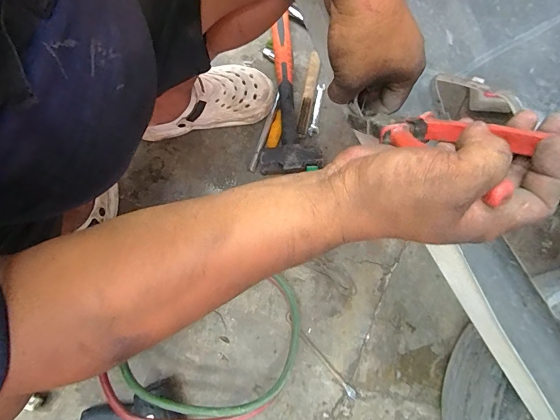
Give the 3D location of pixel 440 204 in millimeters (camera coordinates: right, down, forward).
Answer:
(88, -3, 195)

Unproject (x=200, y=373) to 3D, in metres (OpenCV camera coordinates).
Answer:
(-0.150, 0.309, 0.672)

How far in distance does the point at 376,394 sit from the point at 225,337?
0.302 metres

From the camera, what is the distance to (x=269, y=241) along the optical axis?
0.745ft

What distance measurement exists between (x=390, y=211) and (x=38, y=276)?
0.727 feet

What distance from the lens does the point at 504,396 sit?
1.646 ft

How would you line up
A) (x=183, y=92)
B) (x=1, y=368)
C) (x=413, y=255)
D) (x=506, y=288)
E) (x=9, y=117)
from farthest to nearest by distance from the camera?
1. (x=413, y=255)
2. (x=183, y=92)
3. (x=506, y=288)
4. (x=9, y=117)
5. (x=1, y=368)

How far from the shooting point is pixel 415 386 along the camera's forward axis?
66.7 cm

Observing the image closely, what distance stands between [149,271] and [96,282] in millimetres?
32

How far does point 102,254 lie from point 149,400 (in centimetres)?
40.6

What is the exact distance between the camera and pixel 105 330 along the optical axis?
21.9cm

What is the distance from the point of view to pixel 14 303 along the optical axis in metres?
0.218

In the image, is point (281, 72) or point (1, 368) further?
point (281, 72)

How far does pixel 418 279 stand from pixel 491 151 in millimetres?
564

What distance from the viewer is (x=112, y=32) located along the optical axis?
0.941 feet

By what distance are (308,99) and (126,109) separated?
483 millimetres

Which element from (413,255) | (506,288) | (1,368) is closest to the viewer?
(1,368)

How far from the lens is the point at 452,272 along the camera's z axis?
0.428 meters

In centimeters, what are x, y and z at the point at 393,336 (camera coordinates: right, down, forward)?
(21.8, 24.2, 68.4)

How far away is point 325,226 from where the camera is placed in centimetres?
22.6

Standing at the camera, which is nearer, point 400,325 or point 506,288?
point 506,288

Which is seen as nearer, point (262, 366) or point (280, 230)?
point (280, 230)

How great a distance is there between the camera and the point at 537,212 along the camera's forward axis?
0.736 feet
